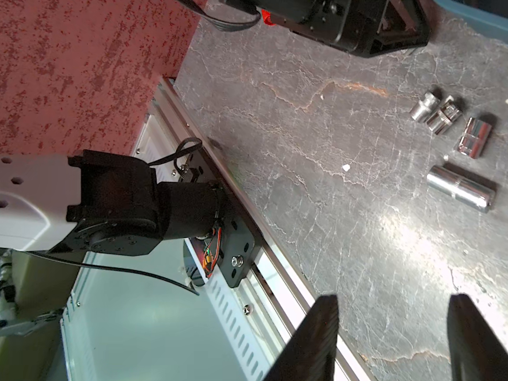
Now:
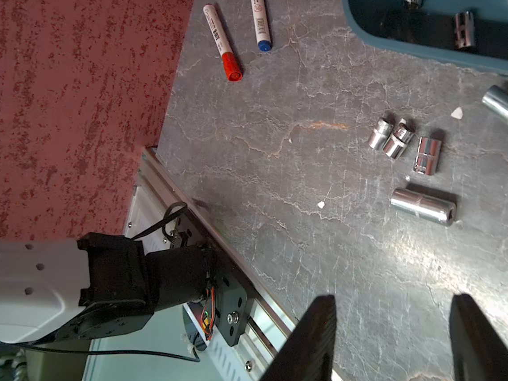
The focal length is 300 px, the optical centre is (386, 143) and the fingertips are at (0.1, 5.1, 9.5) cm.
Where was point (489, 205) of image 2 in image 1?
out of view
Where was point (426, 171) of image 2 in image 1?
[470, 153]
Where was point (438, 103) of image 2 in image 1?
[493, 86]
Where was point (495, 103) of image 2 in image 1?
out of view
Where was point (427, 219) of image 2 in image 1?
[462, 202]
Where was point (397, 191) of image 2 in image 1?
[435, 168]
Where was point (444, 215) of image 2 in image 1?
[483, 201]
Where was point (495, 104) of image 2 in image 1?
out of view
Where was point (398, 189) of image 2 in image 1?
[435, 166]
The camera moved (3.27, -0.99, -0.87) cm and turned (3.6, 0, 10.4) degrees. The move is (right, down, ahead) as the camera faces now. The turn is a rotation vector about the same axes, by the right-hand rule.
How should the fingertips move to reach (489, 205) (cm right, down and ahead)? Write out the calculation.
In image 1: out of view, so can't triangulate
Estimated depth ≈ 20.9 cm
Right of the camera ≈ 7.1 cm
Down from the camera ≈ 4.0 cm
From the fingertips = (right, down, depth) - fingertips = (7.1, 4.0, 20.9) - (0.1, 5.1, 9.5) = (7.0, -1.1, 11.4) cm
Between the fingers? no
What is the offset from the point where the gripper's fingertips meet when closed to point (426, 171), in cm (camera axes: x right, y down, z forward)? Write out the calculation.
In image 1: (470, 153)
Lens distortion: small
With the camera's turn undone = (470, 153) rotated by (-3.6, 0, -10.4) degrees = (472, 156)
Disparity in x = 472 - 426 = 46 px
Pixels from centre = 472 - 386 = 86 px
Depth = (focal length · move right - pixels from centre · move ahead) / disparity = (300 · 3.27 - 86 · (-0.87)) / 46 = (981 - (-74.82)) / 46 = 1055.82 / 46 = 23.0 cm
Right of the camera ≈ 3.0 cm
Down from the camera ≈ 2.0 cm
From the fingertips = (right, down, depth) - fingertips = (3.0, 2.0, 23.0) - (0.1, 5.1, 9.5) = (2.9, -3.1, 13.5) cm
Between the fingers? no
